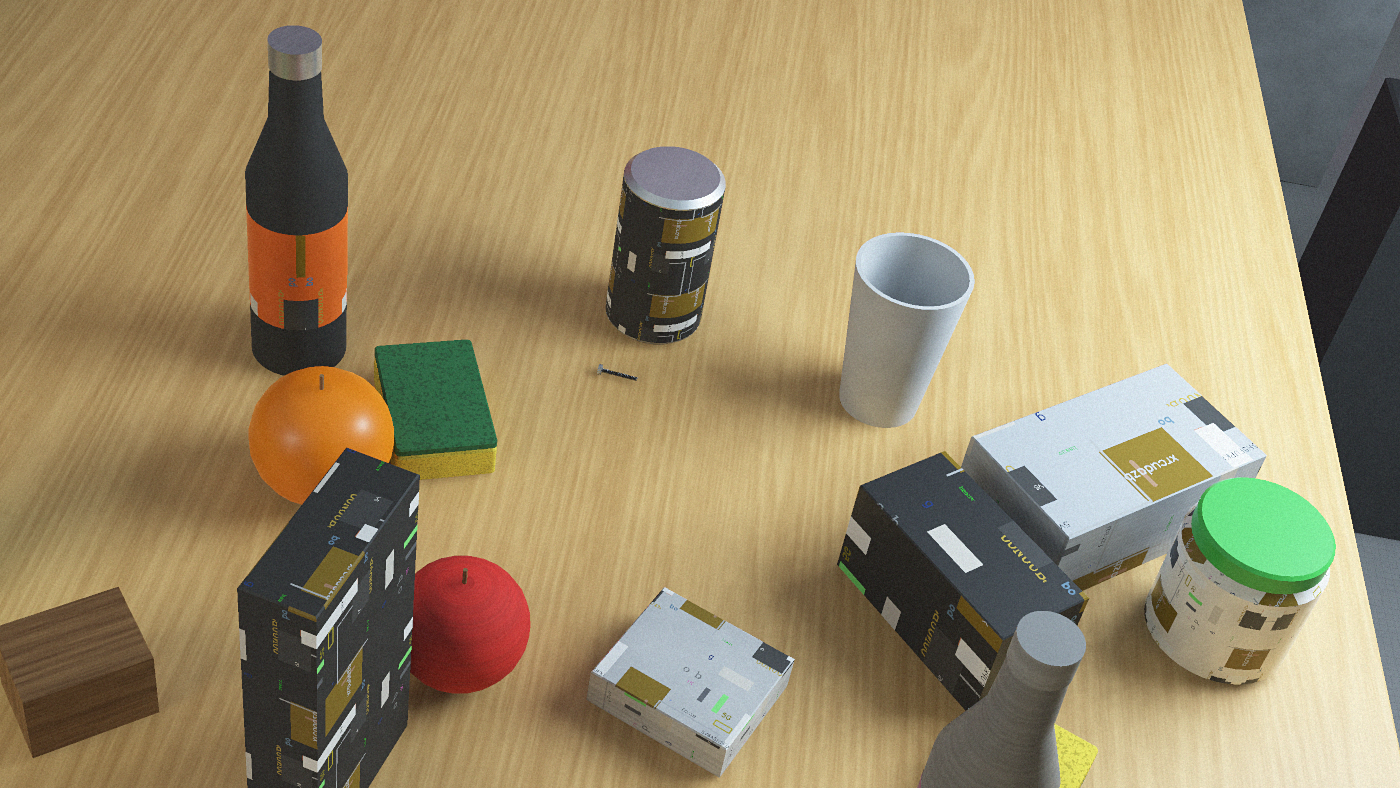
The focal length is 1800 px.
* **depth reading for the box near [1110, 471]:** 109.0 centimetres.
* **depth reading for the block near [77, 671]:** 90.1 centimetres.
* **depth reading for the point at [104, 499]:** 104.7 centimetres.
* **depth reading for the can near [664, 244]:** 115.1 centimetres.
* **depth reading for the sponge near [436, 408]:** 109.9 centimetres.
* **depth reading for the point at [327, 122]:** 134.6 centimetres.
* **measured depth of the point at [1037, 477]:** 107.7 centimetres.
